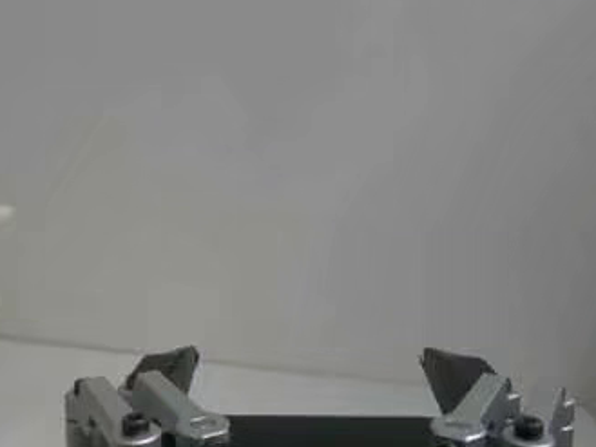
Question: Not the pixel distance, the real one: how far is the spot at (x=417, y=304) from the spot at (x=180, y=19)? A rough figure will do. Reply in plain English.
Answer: Best guess: 15 in.

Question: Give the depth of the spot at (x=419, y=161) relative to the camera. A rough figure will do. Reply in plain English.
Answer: Around 23 in.

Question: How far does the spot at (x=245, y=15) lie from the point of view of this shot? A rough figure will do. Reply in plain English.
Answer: It's roughly 23 in from the lens.

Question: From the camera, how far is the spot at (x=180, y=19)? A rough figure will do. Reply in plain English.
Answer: Estimated at 23 in.

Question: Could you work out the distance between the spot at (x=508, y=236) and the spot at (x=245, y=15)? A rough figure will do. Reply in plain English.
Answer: It comes to 13 in.

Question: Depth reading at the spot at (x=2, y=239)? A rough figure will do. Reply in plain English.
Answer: I'd say 25 in.

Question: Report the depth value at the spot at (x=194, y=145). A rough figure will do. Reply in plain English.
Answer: Around 24 in.

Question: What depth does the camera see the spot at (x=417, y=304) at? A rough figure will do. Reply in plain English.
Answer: Its depth is about 24 in.

